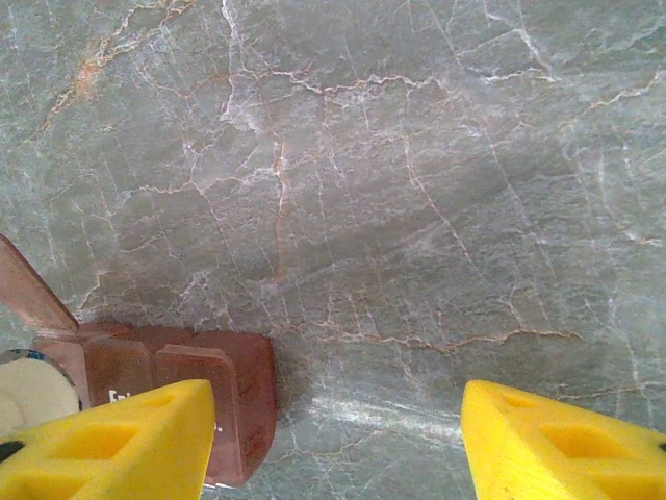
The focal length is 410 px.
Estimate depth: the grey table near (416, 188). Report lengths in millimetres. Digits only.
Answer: 107
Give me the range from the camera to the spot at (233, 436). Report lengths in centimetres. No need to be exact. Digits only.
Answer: 11
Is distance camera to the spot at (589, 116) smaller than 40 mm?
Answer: no
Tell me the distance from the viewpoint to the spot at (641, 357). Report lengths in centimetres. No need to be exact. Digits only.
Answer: 9
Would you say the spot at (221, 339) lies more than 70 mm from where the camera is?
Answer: yes
